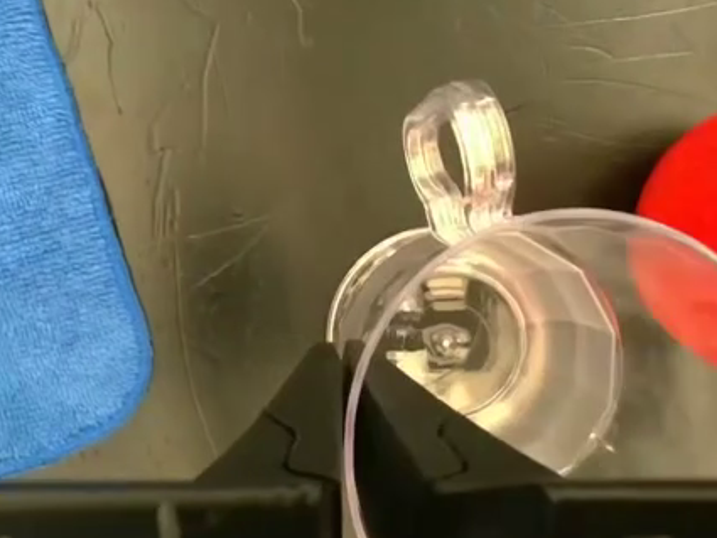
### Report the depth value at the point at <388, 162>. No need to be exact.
7 inches

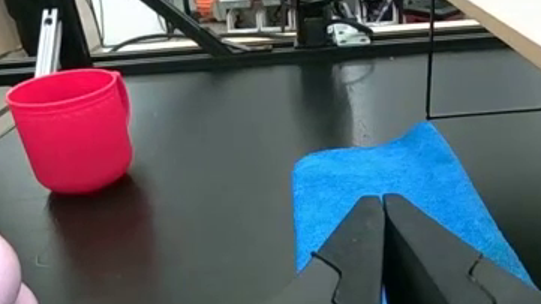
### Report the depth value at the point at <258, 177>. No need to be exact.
17 inches

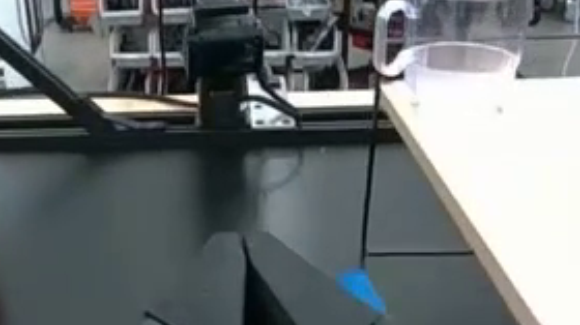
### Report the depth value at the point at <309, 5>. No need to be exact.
90 inches

